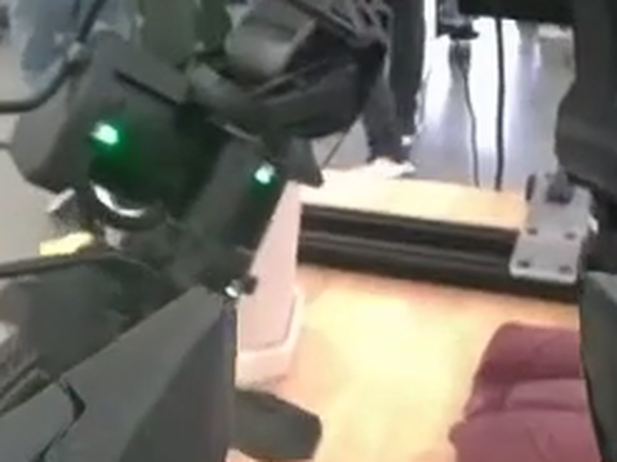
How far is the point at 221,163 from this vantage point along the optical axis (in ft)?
1.203

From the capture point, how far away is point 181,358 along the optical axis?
0.270 feet

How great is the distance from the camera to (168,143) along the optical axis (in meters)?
0.353

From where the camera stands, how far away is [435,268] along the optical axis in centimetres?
67.1

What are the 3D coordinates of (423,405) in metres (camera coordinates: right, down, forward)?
(0.076, 0.114, 0.544)

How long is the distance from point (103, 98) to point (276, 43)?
86 mm

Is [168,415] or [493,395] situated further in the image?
[493,395]

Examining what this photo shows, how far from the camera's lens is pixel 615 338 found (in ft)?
0.313

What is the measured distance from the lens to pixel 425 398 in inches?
21.72

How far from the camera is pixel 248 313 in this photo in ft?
1.796

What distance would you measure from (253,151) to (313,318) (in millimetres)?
298

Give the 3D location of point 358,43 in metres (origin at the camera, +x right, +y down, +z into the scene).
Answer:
(0.024, -0.089, 0.376)

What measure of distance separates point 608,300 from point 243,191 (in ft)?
0.911

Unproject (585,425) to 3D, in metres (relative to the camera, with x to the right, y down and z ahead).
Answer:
(0.146, 0.101, 0.431)

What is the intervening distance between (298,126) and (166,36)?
0.503ft

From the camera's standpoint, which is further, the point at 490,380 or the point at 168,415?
the point at 490,380

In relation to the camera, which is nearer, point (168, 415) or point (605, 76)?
point (168, 415)

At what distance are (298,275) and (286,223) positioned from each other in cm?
16.5

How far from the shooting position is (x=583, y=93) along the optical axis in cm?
54.1

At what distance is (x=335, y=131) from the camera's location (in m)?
0.377

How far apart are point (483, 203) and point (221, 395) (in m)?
0.702
